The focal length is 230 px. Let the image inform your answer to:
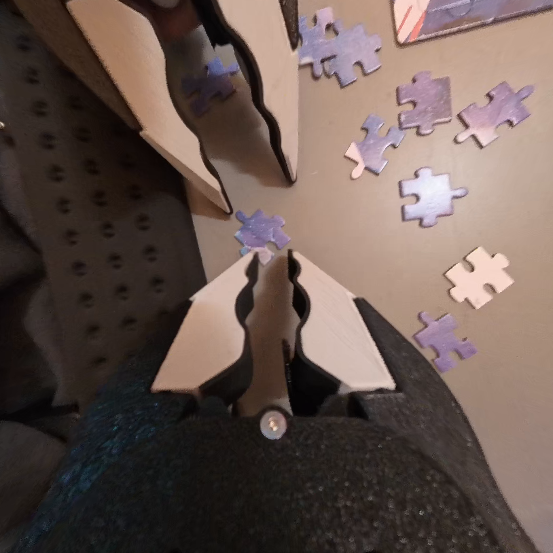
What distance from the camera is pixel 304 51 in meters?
0.156

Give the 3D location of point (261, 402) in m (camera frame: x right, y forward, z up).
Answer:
(-0.011, 0.171, -0.093)

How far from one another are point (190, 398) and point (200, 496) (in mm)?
22

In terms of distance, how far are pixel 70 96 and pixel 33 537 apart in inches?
8.52

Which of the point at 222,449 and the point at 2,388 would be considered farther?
the point at 2,388

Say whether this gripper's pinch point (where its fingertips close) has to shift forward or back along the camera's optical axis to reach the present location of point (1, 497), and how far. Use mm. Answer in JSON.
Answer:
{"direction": "forward", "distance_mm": 21}

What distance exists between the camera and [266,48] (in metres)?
0.103

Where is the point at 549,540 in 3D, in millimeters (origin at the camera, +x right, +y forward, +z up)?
(181, 154, -175)

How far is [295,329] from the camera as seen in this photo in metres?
0.166

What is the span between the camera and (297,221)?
0.535ft

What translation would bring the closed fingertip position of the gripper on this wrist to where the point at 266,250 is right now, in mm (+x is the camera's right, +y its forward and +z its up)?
(-6, 14, 4)

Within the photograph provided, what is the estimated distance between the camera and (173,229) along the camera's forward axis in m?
0.157

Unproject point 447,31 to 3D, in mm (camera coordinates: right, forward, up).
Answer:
(108, 147, 155)

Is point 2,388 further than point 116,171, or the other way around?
point 2,388

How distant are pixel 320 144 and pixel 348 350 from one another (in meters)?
0.143

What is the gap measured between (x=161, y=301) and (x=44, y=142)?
12.8cm

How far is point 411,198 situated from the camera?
15.4 cm

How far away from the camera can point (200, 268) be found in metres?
0.167

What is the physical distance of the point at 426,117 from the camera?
0.149 meters

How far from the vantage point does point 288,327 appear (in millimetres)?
167

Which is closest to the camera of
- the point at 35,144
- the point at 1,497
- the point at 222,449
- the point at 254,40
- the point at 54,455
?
the point at 222,449

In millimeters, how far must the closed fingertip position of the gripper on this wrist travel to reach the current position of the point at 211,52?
150

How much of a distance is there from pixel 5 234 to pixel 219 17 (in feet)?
0.657

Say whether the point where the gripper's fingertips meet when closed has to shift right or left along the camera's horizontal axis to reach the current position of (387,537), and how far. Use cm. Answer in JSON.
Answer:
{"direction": "right", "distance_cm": 1.9}

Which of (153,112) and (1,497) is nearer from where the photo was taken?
(153,112)

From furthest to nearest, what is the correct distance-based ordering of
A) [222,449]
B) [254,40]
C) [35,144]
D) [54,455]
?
[54,455], [35,144], [254,40], [222,449]

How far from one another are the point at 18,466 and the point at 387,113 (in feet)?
1.257
